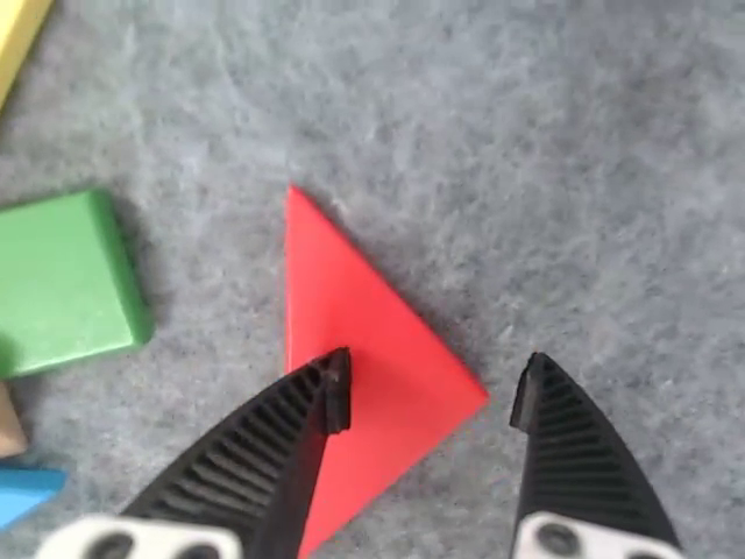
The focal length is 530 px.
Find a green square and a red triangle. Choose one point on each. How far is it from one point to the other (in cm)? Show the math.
Green square: at (64, 285), depth ≈ 11.1 cm
Red triangle: at (360, 339), depth ≈ 12.3 cm
Offset in the image plane ≈ 6.3 cm
Depth offset = 12.3 − 11.1 = 1.2 cm
Total distance = √(offset in the image plane² + depth offset²) = √(6.3² + 1.2²) = 6.4 cm
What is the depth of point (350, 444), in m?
0.129
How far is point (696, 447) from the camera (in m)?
0.136
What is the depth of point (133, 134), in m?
0.111
